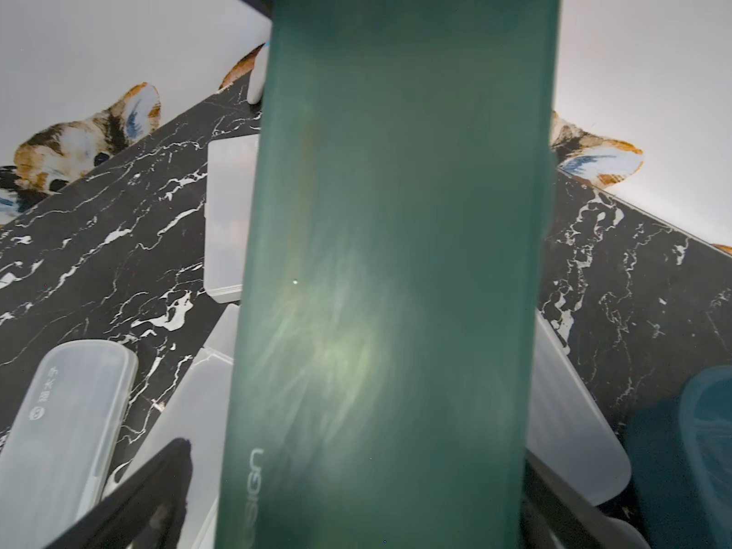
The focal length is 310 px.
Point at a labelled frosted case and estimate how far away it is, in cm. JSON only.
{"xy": [50, 470], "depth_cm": 22.1}
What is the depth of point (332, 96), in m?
0.078
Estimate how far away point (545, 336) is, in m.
0.275
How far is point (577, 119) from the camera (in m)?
0.367
